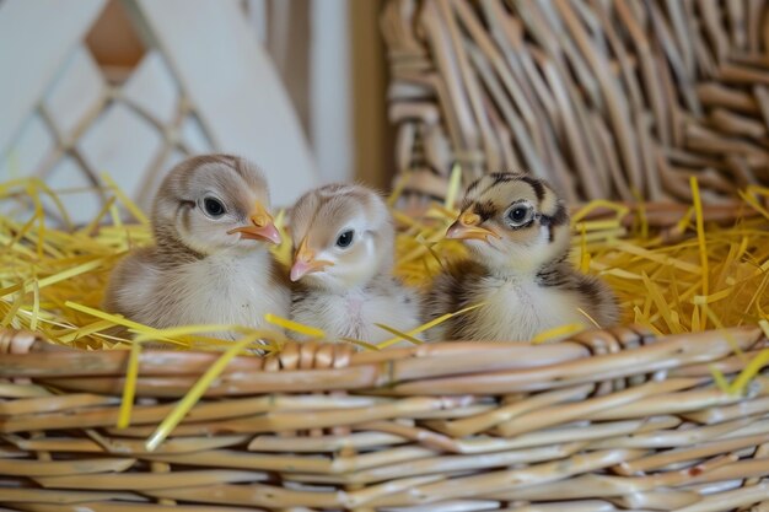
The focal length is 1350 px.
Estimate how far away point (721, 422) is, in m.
0.43
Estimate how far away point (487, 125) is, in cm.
74.0
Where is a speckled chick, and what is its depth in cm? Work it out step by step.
Position in the image: (515, 267)
Endpoints: (490, 176), (532, 335)
Apparent span = √((532 − 490)² + (335 − 176)²) = 164 px
Real span ≈ 6.3 cm
Distance from the camera = focal length × real span ÷ apparent span = 1350 × 6.3 ÷ 164 = 51.9 cm
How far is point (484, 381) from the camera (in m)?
0.41
